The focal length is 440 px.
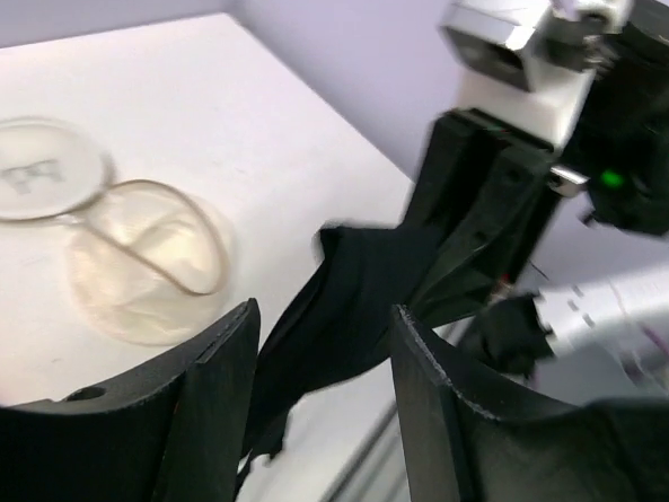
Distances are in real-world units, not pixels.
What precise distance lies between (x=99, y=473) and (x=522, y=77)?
0.20 m

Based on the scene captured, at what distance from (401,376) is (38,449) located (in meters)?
0.09

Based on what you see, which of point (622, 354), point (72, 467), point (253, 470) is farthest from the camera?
point (622, 354)

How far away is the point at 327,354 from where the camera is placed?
0.616 feet

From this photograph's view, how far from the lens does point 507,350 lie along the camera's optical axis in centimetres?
50.2

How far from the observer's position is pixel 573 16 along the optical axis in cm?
16.5

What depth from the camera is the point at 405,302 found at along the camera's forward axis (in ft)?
0.69

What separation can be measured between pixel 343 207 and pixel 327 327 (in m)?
0.52

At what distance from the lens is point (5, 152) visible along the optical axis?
519 millimetres

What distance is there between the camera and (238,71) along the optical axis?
0.78 m

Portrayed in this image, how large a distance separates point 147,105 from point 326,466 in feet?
1.80

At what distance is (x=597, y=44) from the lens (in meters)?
0.17

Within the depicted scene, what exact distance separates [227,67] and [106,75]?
0.20m

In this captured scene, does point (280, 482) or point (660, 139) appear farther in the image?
point (280, 482)

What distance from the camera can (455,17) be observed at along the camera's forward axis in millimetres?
182

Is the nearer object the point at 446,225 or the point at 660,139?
the point at 446,225

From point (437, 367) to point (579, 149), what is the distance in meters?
0.23

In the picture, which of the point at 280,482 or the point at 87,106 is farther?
the point at 87,106

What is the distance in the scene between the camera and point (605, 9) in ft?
0.54

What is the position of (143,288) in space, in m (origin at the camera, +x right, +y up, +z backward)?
(-0.191, -0.037, -0.443)

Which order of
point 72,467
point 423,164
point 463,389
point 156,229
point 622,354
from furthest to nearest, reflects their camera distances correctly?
point 622,354 → point 156,229 → point 423,164 → point 463,389 → point 72,467

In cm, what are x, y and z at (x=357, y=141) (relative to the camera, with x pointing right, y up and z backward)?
(4.1, 19.8, -80.2)

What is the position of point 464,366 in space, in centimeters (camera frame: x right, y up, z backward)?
(2.7, -2.4, -9.1)
